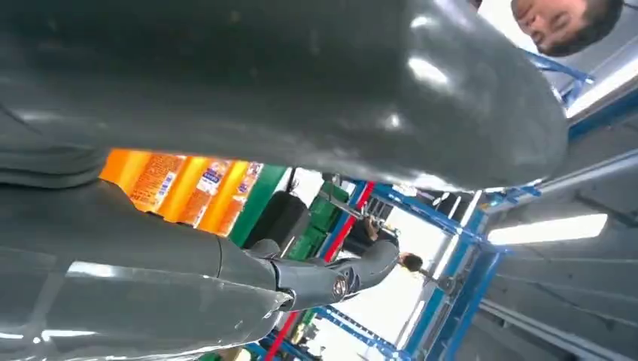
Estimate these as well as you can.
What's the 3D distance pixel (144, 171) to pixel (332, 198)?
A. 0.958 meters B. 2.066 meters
B.
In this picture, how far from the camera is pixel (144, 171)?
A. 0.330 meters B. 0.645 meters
A.
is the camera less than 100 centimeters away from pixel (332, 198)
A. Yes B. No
B.
